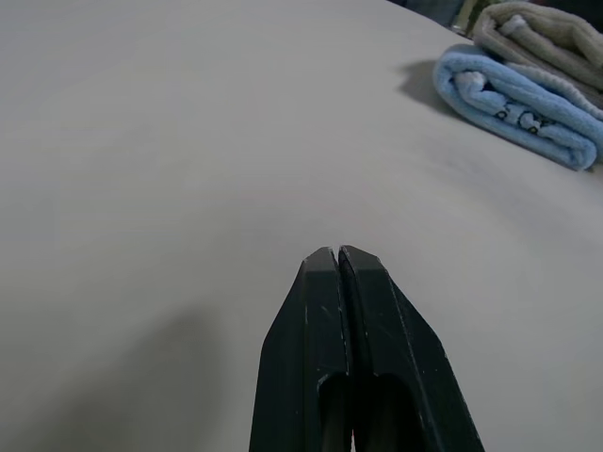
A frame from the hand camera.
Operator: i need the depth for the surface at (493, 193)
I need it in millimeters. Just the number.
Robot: 231
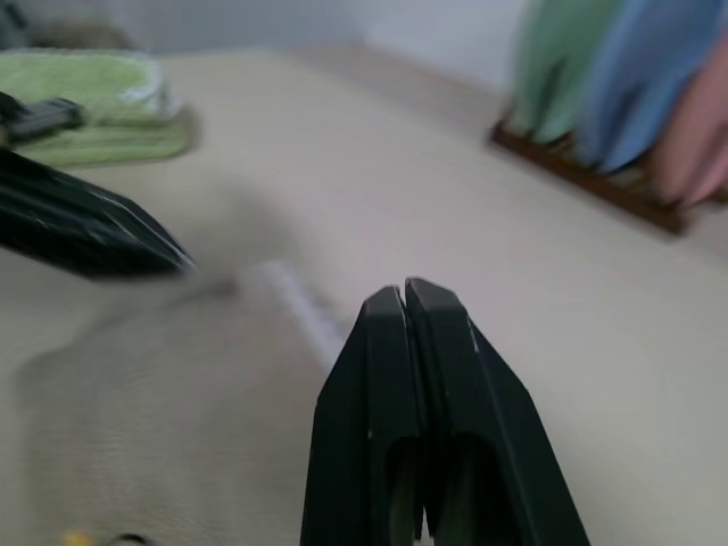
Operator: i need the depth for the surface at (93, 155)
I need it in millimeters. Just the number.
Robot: 352
